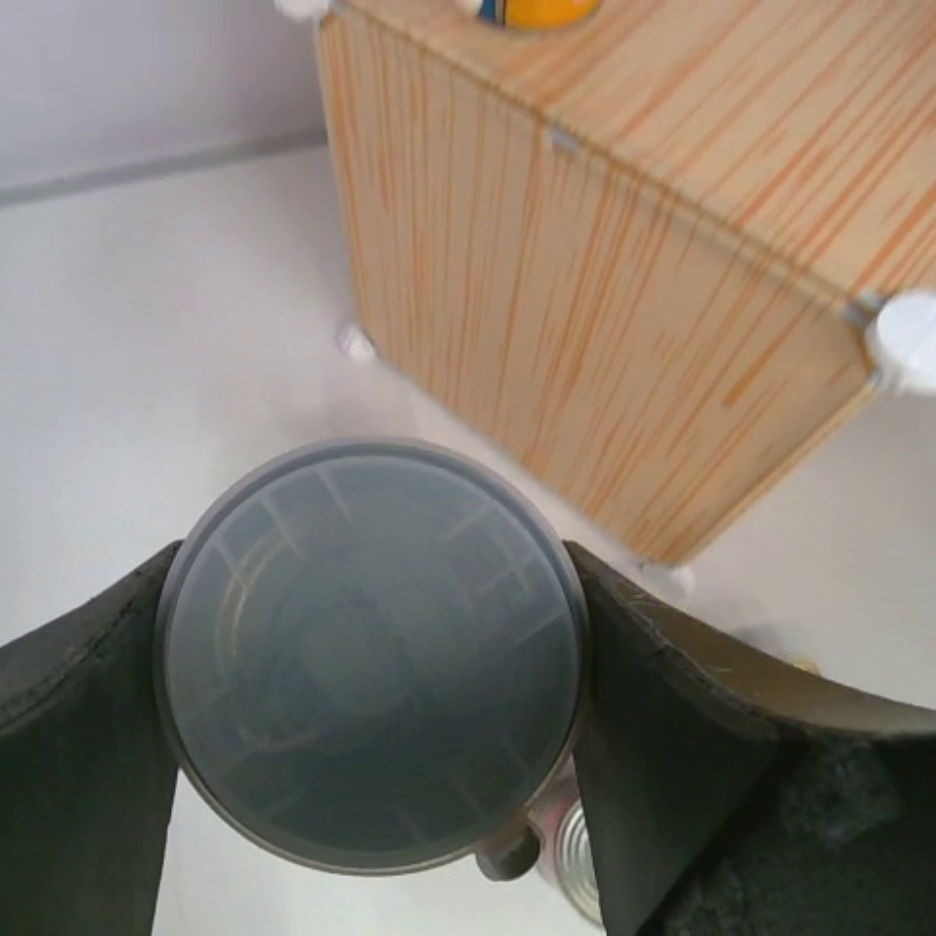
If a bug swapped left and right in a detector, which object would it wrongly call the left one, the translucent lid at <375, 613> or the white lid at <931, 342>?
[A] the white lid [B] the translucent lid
A
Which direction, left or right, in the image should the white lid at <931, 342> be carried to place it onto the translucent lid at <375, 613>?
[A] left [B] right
A
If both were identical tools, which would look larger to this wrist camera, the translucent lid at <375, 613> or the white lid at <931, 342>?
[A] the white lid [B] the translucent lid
B
